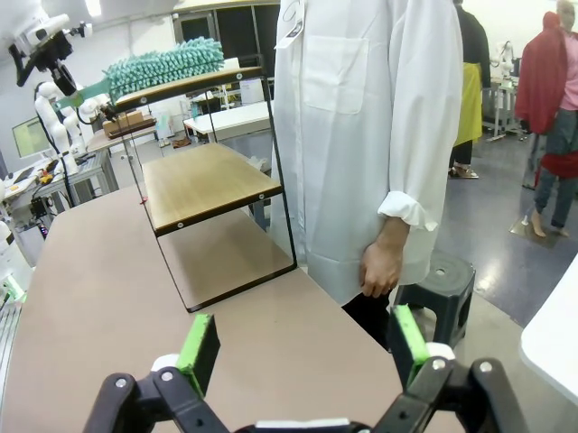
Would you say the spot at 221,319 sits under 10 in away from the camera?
No
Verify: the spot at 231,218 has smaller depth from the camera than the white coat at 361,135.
No
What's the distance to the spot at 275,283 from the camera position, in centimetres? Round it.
55 cm
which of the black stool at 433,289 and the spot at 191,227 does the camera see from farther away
The black stool at 433,289
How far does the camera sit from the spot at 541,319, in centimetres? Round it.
37 cm
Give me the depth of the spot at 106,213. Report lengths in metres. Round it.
0.93 m
